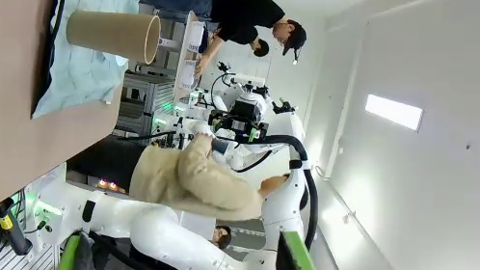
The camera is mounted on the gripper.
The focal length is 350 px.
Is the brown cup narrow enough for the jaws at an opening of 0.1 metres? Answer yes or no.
Yes
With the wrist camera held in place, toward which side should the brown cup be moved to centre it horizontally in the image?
Right
